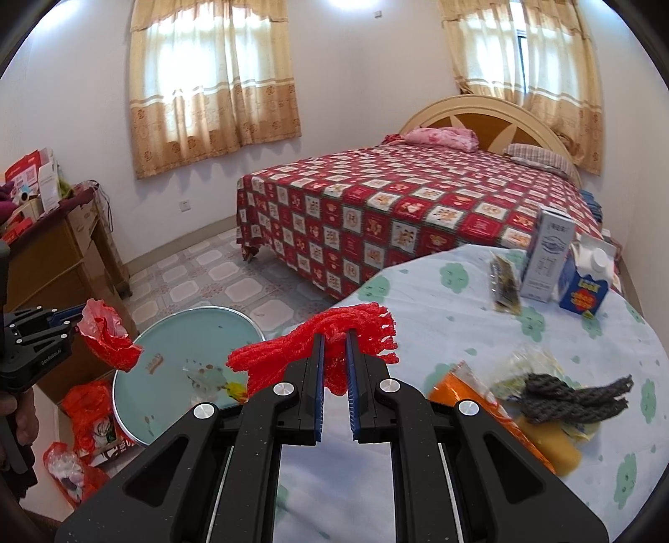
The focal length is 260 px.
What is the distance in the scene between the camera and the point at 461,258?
38.0 centimetres

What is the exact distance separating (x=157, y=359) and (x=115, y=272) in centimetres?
153.9

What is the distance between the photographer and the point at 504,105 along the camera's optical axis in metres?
1.52

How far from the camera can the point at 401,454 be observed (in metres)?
0.05

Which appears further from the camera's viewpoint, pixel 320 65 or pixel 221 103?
pixel 320 65

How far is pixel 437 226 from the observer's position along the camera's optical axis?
0.57 metres

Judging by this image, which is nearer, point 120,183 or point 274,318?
point 274,318

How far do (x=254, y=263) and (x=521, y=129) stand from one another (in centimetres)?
246.4

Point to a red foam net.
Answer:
[297, 345]

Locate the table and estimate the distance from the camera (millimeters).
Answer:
(439, 292), 316 millimeters

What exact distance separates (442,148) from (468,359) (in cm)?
201.7

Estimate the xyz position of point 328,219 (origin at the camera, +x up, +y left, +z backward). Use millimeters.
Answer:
(190, 7, -874)

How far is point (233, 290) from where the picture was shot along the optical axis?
1406 millimetres

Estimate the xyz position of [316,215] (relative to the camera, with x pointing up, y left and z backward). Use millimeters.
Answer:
(213, 53, -922)

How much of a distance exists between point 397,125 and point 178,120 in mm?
2199

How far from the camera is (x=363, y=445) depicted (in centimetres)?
16.9

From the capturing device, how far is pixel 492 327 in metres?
0.26

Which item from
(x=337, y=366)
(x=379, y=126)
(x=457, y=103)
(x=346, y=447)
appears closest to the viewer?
(x=337, y=366)

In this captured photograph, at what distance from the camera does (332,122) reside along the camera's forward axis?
2.46 meters
